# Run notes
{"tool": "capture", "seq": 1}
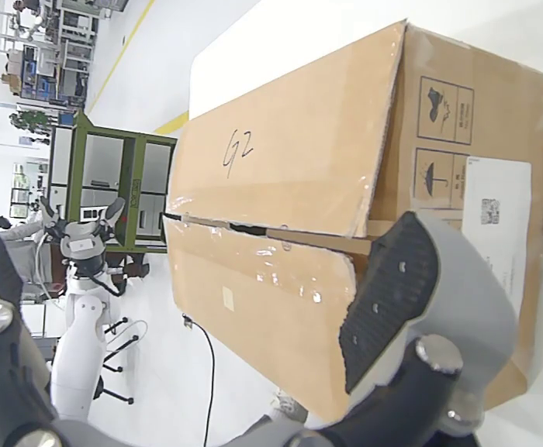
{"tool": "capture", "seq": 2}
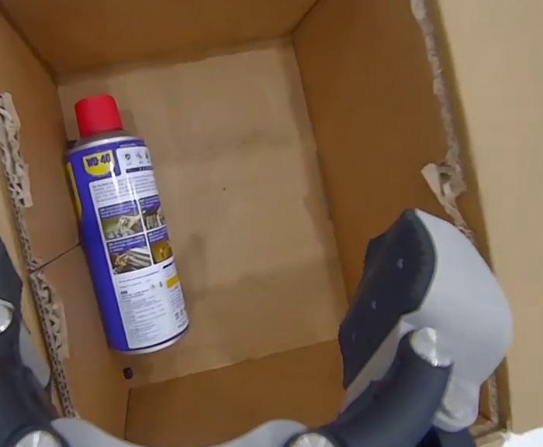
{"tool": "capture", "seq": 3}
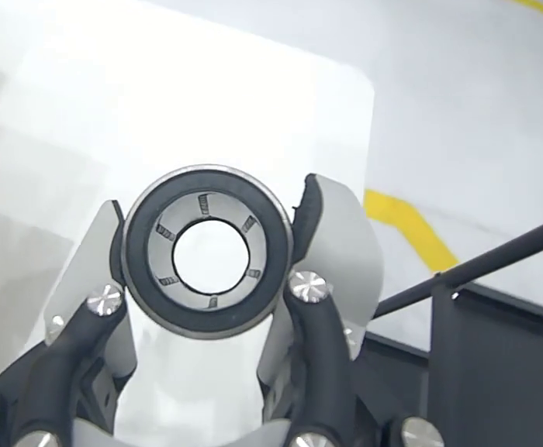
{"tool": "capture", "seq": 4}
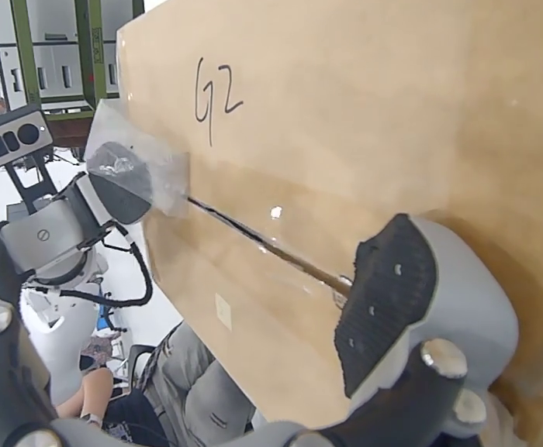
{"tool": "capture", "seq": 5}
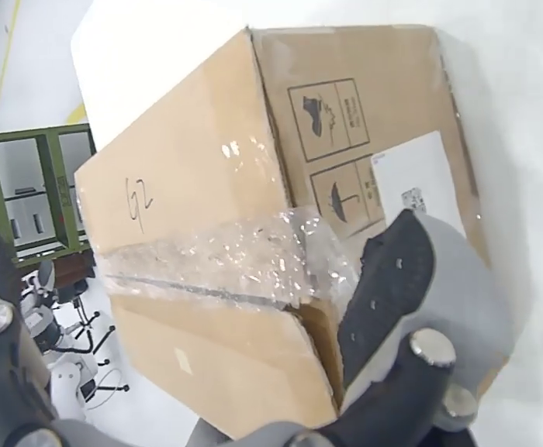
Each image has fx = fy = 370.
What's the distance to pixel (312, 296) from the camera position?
17.5 cm.
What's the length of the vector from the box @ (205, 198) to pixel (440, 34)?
19.0 cm.
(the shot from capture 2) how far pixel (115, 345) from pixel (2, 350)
21.2 cm.
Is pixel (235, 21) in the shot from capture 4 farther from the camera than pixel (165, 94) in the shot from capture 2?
No.
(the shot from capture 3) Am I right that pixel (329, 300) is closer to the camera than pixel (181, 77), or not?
Yes.
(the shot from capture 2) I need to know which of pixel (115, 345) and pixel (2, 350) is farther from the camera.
Pixel (115, 345).
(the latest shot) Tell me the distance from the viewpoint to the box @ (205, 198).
20.9 cm.
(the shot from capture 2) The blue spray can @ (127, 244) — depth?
24.8 cm.
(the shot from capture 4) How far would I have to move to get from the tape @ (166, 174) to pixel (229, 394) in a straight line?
88.4 cm.
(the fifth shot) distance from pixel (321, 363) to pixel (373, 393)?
11.5 cm.
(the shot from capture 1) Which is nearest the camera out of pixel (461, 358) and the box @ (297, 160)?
Pixel (461, 358).
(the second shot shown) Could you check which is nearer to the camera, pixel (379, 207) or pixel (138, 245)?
Pixel (138, 245).
